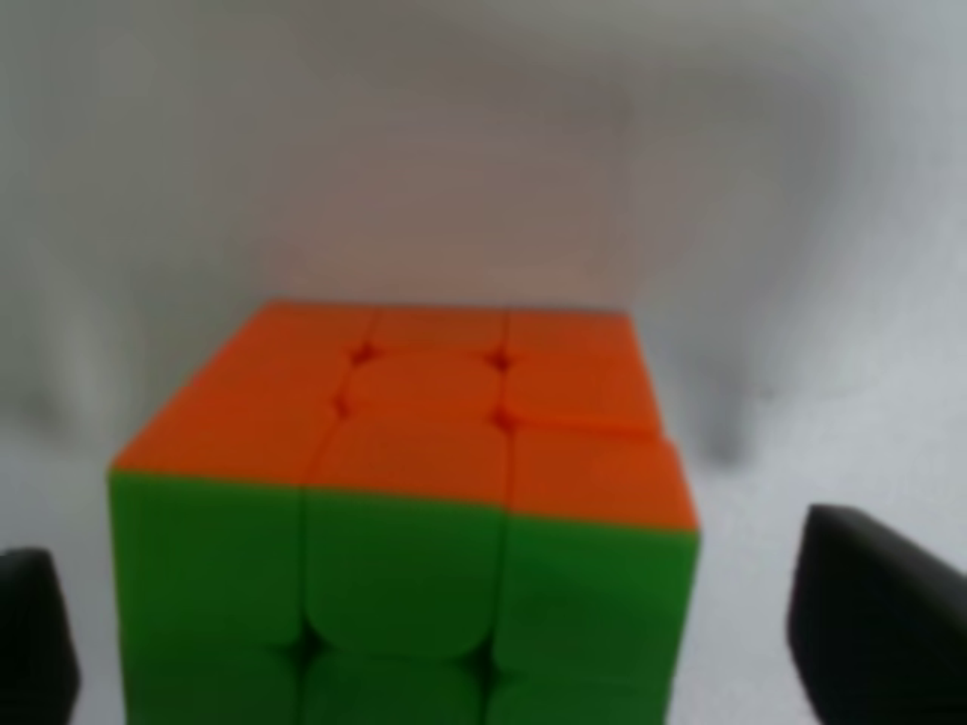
The depth of the cube seen at <408, 491> is 0.090 metres.
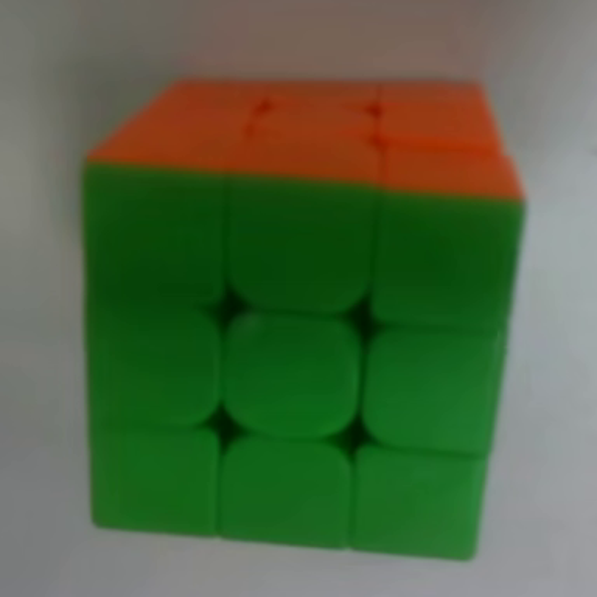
The depth of the cube seen at <305, 243> is 0.122 metres.
